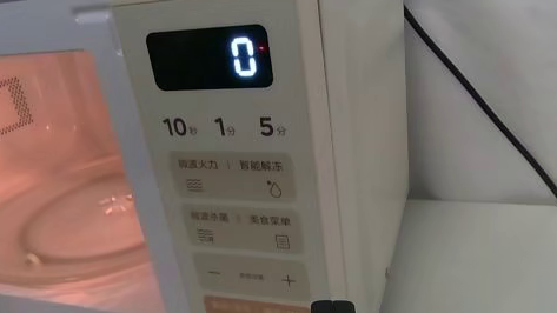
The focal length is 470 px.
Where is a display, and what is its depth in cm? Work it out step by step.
Position in the image: (217, 57)
Opposite edges: (207, 29), (211, 89)
Size in pixels = √((211 − 207)² + (89 − 29)²) = 60 px
Real size ≈ 2.3 cm
Depth = focal length × real size / size in pixels = 470 × 2.3 / 60 = 18.0 cm
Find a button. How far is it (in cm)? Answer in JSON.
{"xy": [221, 273], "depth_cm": 22.6}
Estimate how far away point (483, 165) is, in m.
0.48
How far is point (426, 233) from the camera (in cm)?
44.6
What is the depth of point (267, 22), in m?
0.17
